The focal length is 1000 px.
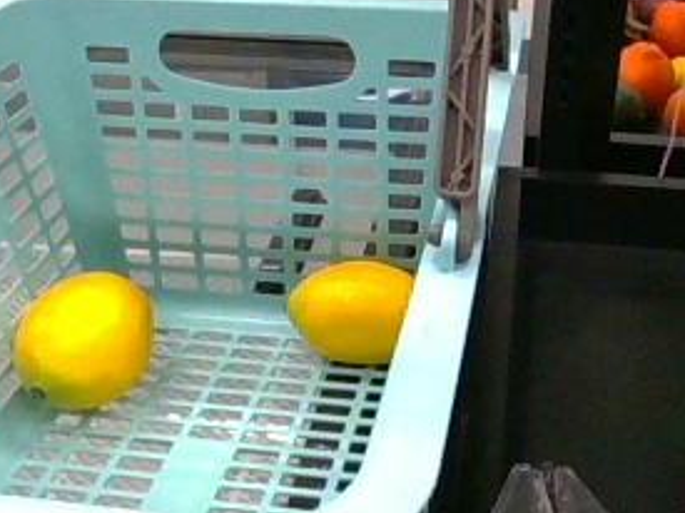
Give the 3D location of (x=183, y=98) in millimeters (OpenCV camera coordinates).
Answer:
(-85, -85, 550)

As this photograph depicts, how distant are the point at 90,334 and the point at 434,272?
265mm

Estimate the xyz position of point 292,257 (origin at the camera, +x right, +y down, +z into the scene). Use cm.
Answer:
(-2.7, 0.1, 57.9)

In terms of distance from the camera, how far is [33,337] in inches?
19.69

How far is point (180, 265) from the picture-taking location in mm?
597

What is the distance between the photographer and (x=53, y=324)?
19.72 inches

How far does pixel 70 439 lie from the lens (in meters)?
0.52

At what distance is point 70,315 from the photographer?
1.651 feet

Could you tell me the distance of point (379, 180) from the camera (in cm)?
54.5

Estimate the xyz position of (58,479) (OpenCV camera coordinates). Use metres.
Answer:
(-0.136, 0.108, 0.491)

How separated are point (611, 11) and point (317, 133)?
0.48 m

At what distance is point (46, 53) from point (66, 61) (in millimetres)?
11

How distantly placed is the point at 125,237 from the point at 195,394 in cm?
11.1

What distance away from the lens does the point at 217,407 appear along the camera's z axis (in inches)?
20.87

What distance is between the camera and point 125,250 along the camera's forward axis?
60.1 cm

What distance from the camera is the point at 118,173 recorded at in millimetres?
579

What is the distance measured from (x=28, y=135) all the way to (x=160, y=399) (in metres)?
0.16

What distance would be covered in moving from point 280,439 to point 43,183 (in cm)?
19.4
